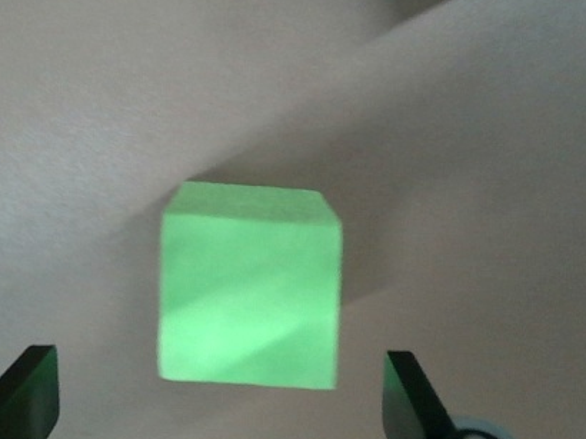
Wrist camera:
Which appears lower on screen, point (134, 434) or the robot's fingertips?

Point (134, 434).

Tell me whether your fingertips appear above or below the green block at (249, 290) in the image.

Below.

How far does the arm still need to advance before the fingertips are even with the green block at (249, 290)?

2.3 centimeters.

